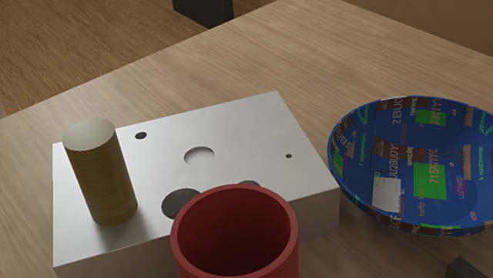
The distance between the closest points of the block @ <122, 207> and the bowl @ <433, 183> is 0.006 metres.
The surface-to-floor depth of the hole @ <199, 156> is 0.003 metres.
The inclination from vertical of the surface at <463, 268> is 90°.
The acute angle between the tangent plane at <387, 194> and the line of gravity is 90°.
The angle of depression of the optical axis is 39°.
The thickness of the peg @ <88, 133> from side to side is 0.034 metres.
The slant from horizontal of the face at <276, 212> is 90°.
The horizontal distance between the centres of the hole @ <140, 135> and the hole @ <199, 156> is 0.061 metres.
